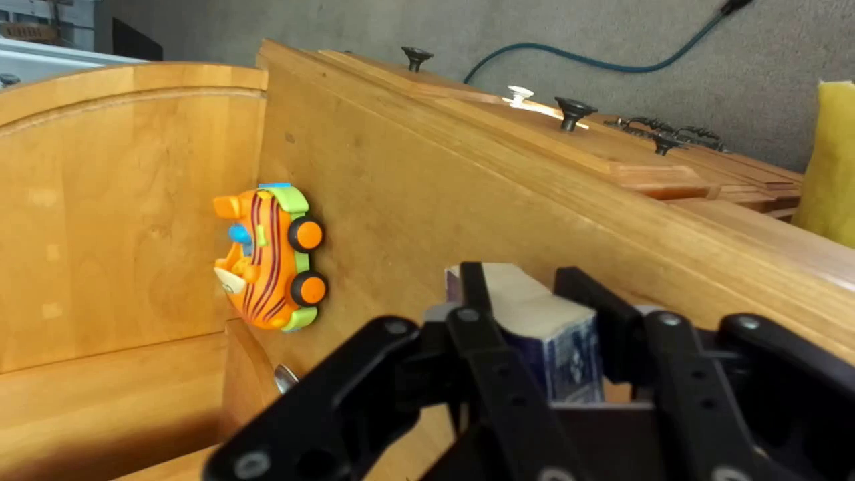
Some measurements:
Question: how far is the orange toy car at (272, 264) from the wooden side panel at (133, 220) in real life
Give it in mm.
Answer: ~154 millimetres.

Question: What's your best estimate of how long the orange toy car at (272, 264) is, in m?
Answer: ~0.116 metres.

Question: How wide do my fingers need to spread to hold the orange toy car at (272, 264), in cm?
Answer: ~8.2 centimetres.

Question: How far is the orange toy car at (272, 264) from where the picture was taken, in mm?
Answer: ~376 millimetres.

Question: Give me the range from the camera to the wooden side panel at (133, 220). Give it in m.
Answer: ~0.431 metres.

